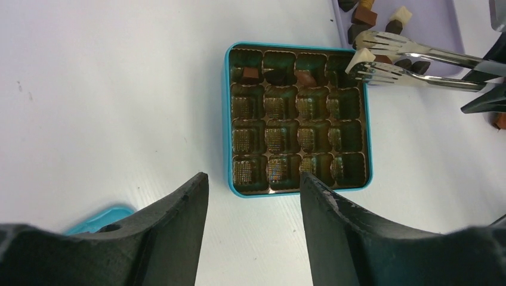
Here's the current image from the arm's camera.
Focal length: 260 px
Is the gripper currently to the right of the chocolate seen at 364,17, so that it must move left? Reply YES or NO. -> NO
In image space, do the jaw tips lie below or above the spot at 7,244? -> above
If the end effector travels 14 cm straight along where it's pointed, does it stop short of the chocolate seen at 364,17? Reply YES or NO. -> YES
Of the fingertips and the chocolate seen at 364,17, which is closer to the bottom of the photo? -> the fingertips
